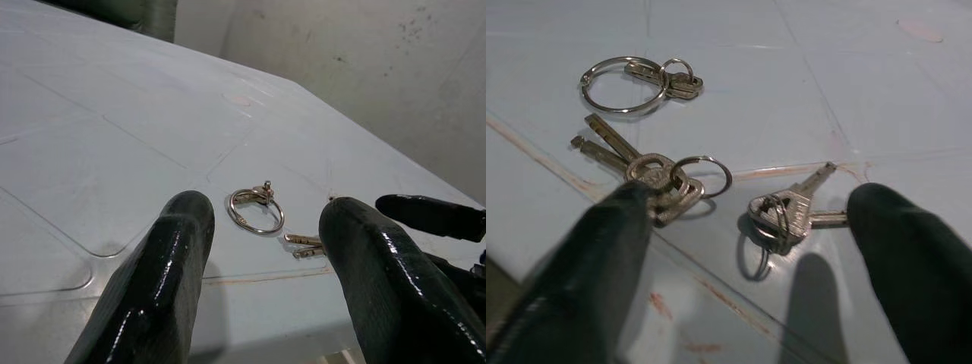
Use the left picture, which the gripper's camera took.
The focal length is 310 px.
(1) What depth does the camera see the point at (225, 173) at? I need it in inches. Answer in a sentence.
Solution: Seen from the camera, the point at (225, 173) lies at a depth of 10.4 inches.
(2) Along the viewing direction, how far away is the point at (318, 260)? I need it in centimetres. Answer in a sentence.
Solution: From the viewpoint of this photo, the point at (318, 260) is 20.9 centimetres away.
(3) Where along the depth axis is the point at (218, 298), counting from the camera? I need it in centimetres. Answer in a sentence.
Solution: The camera sees the point at (218, 298) at a depth of 15.0 centimetres.
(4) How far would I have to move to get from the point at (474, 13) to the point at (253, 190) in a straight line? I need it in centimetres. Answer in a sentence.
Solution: In the real scene, the point at (474, 13) and the point at (253, 190) are separated by 92.1 centimetres, point to point.
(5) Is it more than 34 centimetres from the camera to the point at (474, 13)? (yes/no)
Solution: yes
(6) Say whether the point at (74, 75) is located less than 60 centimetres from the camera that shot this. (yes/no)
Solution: yes
